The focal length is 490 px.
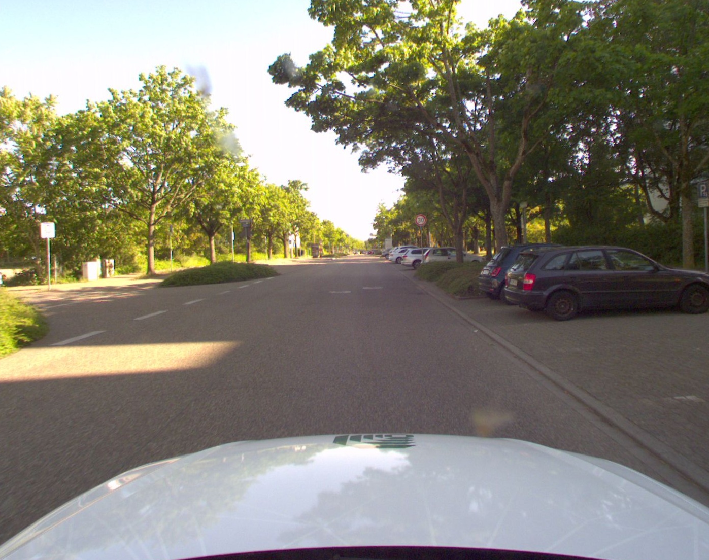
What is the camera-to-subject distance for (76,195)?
25.9 metres

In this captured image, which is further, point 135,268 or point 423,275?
point 135,268

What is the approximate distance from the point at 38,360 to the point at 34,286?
22.0 metres

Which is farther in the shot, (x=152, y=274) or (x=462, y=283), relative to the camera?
(x=152, y=274)

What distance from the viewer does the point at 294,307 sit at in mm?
13040

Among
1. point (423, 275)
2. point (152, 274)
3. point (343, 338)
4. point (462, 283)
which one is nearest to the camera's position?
point (343, 338)

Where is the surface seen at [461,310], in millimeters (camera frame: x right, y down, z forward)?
(2596, 698, 11894)

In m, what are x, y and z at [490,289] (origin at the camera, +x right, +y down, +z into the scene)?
(3.45, 0.22, 12.36)

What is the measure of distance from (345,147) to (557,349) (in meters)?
12.4

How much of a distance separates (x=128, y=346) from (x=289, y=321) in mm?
3229

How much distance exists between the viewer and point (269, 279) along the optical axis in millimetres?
26496

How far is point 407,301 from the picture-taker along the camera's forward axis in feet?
47.1

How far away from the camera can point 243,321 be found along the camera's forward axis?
10.6m

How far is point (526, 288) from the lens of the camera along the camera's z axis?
965 centimetres

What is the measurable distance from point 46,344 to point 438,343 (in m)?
6.74

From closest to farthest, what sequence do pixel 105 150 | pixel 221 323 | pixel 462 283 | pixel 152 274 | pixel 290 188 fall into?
1. pixel 221 323
2. pixel 462 283
3. pixel 105 150
4. pixel 152 274
5. pixel 290 188

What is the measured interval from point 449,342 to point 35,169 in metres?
26.4

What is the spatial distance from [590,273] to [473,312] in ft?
9.18

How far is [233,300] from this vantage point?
1541cm

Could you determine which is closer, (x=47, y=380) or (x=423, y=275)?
(x=47, y=380)

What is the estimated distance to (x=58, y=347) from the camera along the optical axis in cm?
843

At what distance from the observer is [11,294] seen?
31.1 ft

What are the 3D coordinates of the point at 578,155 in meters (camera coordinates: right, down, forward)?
(14.19, -7.76, 30.26)
